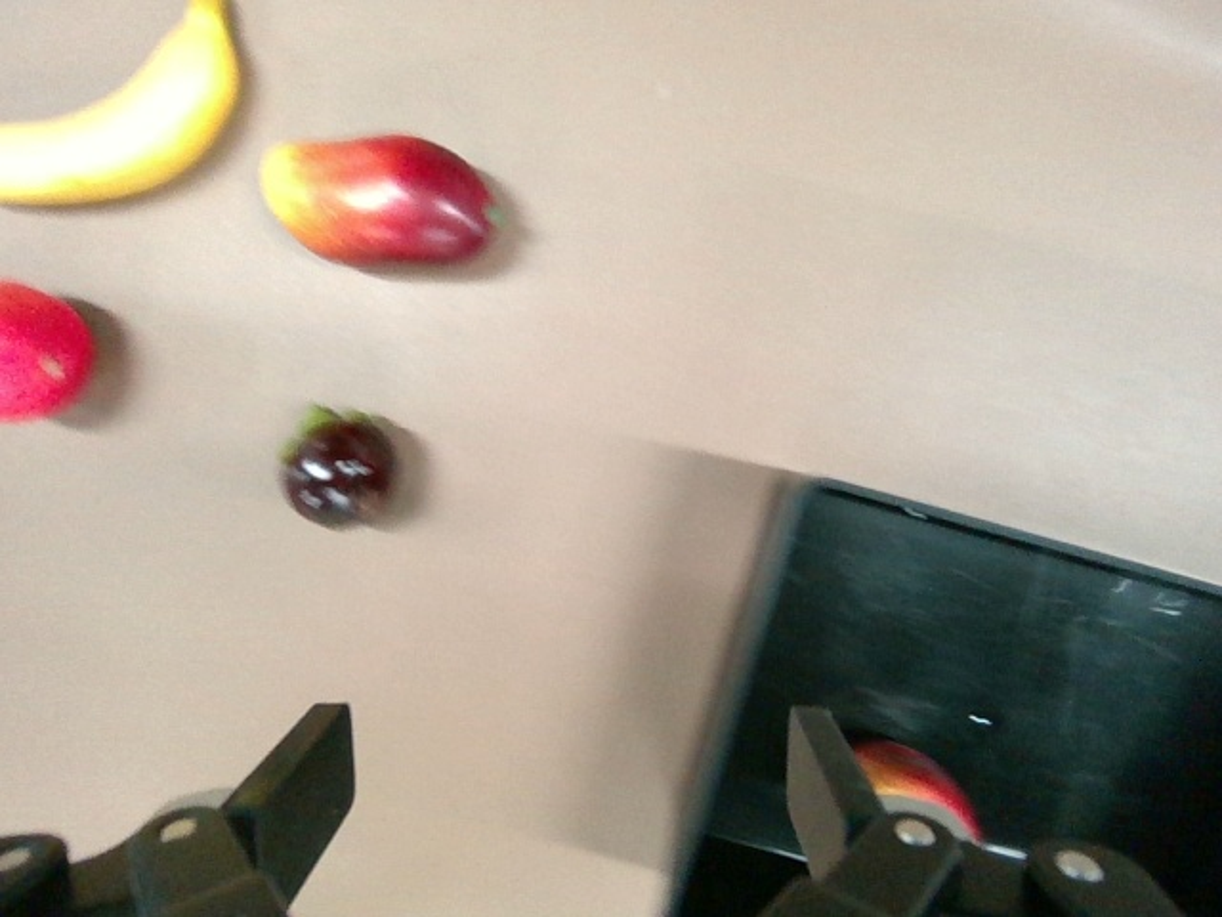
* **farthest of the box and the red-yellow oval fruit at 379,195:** The box.
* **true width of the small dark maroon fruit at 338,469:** 5.7 cm.
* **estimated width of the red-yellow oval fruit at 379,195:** 6.1 cm.
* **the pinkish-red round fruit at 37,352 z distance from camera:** 38.4 cm.
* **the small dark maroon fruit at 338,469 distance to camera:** 38.0 cm.
